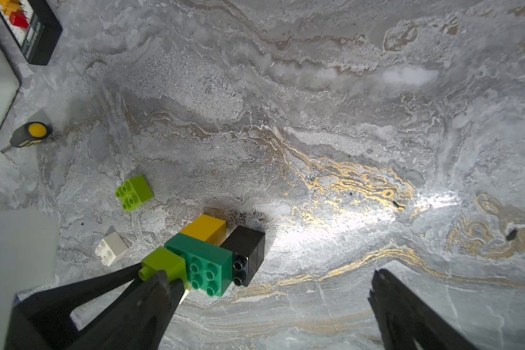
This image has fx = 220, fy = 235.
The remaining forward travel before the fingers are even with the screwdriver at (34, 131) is 9.0 in.
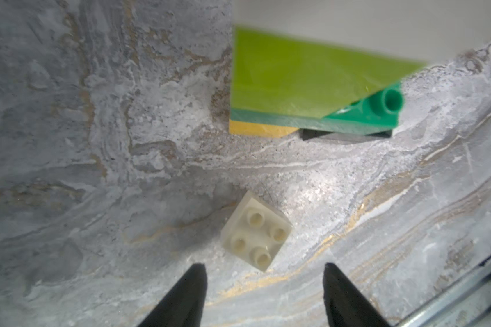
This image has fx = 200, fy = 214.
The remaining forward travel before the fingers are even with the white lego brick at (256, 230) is 0.9 in.
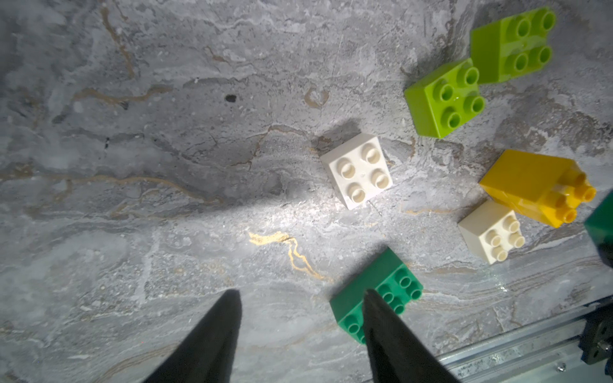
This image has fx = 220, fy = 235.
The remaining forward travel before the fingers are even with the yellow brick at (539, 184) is 2.4 in.
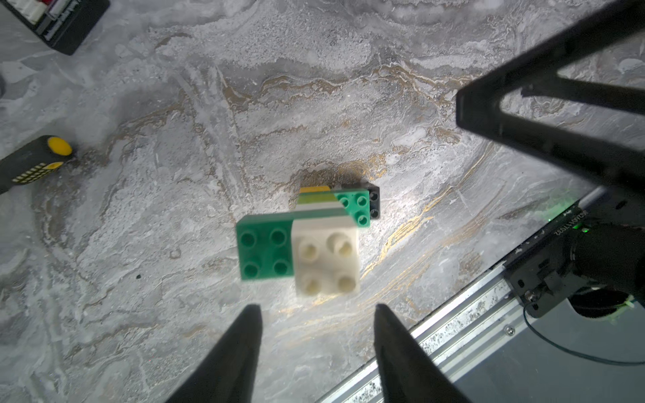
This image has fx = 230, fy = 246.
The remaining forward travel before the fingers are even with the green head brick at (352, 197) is 5.1 in.
